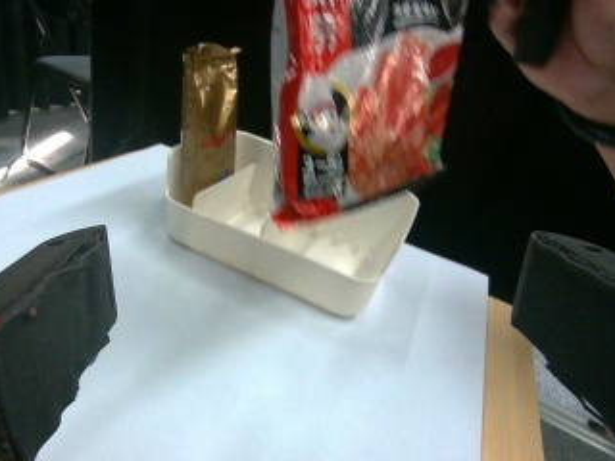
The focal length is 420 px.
How far does point (97, 95) sit from point (442, 214), in cm?
=> 117.9cm.
Please report the distance between the lens and point (264, 279). I need it in cm.
=> 39.8cm.
Give me the depth of point (377, 219). I need it in cm.
=> 46.2cm.
What is the distance between the camera and point (97, 95), in cm?
=> 135.1cm.
Estimate how far from the lens point (442, 214) is. I need it in cm.
=> 83.8cm.
If I drew a straight line from point (264, 166) to point (114, 125), how long would it be, in cm?
=> 113.2cm.
What's the range from the camera to point (264, 166), in cm?
=> 48.5cm.
How far does the camera sit from point (289, 77), in cm?
=> 21.7cm.
